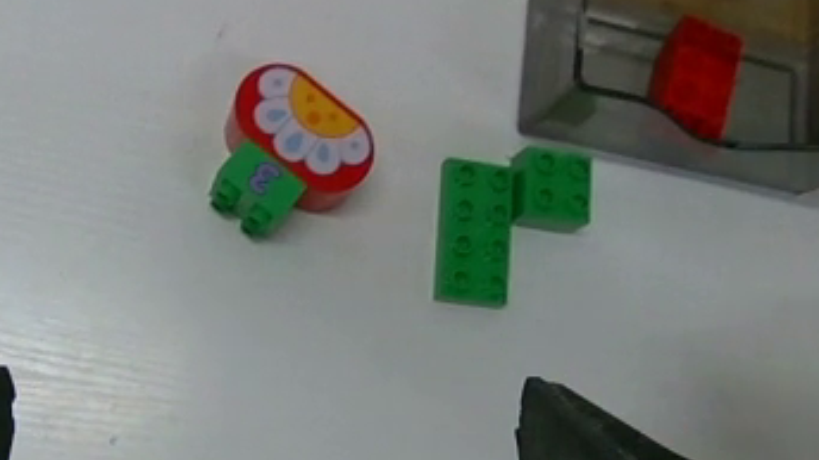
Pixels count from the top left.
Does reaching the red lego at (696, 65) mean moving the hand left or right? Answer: right
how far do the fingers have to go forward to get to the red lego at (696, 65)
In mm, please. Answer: 277
